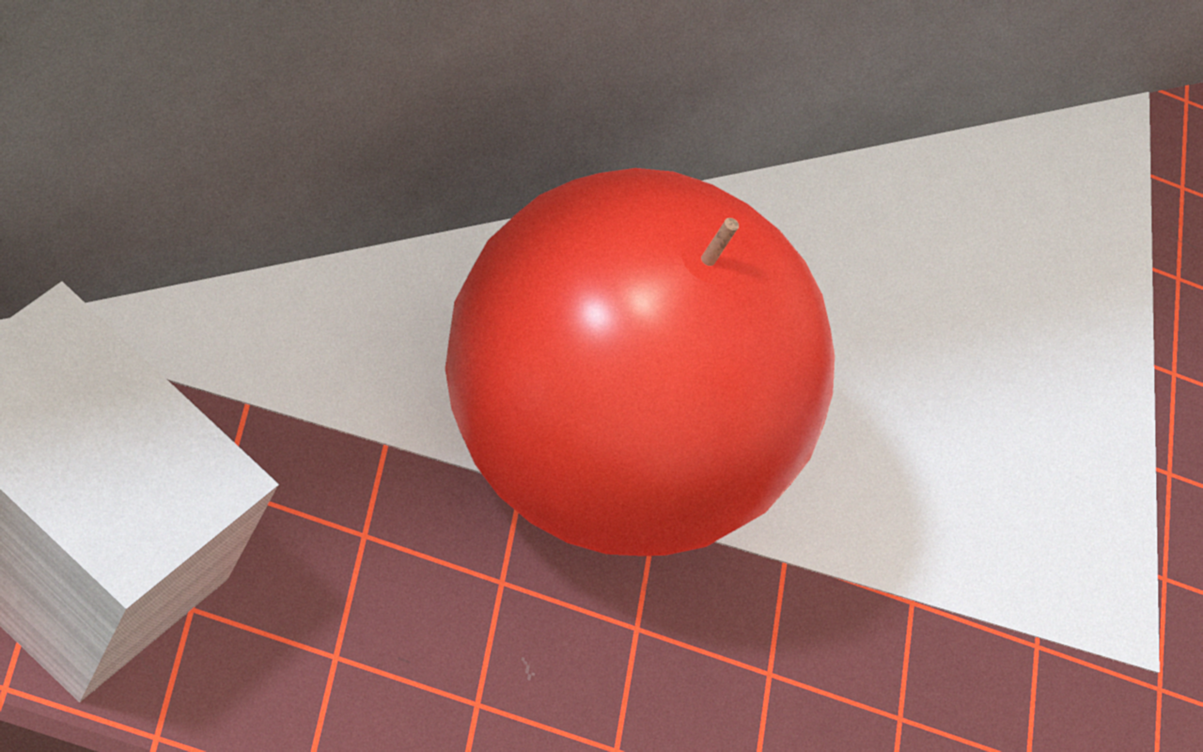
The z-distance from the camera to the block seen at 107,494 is 511 mm.
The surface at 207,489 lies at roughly 518 mm from the camera.
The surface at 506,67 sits 564 mm from the camera.
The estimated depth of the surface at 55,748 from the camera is 523 mm.
